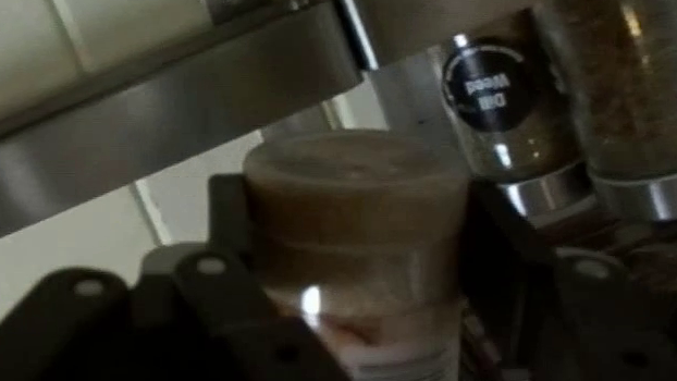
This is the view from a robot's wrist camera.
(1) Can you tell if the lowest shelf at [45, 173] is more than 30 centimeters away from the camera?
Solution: no
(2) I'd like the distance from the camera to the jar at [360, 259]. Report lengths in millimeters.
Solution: 160 millimeters
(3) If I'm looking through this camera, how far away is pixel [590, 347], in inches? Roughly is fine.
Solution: 4 inches
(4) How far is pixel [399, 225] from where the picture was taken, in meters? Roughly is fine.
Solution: 0.16 meters
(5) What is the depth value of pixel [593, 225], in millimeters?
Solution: 336 millimeters
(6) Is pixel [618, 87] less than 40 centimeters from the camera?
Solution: yes
